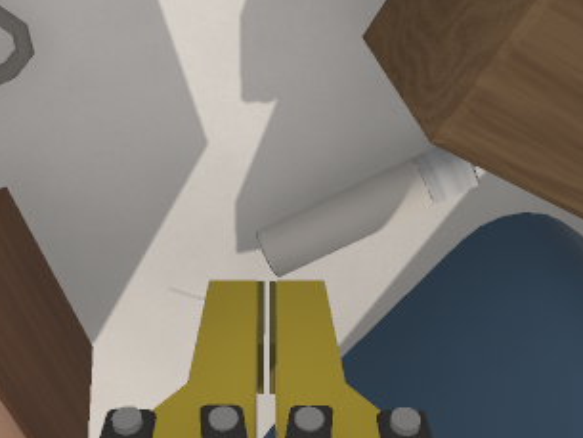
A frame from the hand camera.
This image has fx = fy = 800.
Q: From where this photo was taken, how far away is the bin at x=557, y=410?
(a) 0.096 metres
(b) 0.137 metres
A: (b) 0.137 metres
Q: From the camera's point of view, is the point at x=327, y=48 more than 0.06 metres away?
(a) Yes
(b) No
A: (a) Yes
Q: Which is more close to camera, the point at x=58, y=52 or the point at x=494, y=184?
(a) the point at x=494, y=184
(b) the point at x=58, y=52
A: (b) the point at x=58, y=52
Q: Calculate the distance from the bin at x=557, y=410 to the battery at x=366, y=209.
(a) 0.098 metres
(b) 0.049 metres
(c) 0.193 metres
(d) 0.383 metres
A: (b) 0.049 metres
Q: Tell me if the battery at x=366, y=209 is nearer to the camera than 0.29 metres.
(a) No
(b) Yes
A: (b) Yes
Q: Give the depth of the point at x=259, y=259 relative to the camera.
(a) 0.542 metres
(b) 0.169 metres
(c) 0.303 metres
A: (b) 0.169 metres
